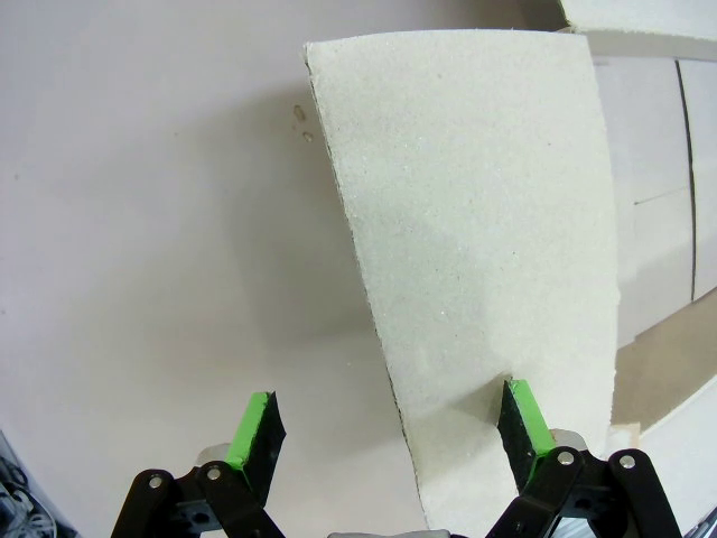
1. Relative to the camera, is point <444, 406> farther off than point <62, 22>?
a: No
b: Yes
a
2. Give the depth of point <622, 40> relative to the camera.
a: 17 cm
b: 9 cm
a
3. Compute the depth of point <518, 205> in camera coordinates.
a: 39 cm
b: 70 cm
c: 12 cm
d: 22 cm
c
4. i need the depth for point <227, 85>
a: 3 cm
b: 6 cm
c: 21 cm
d: 11 cm
c
5. Depth of point <452, 501> from the viewer?
a: 15 cm
b: 7 cm
a
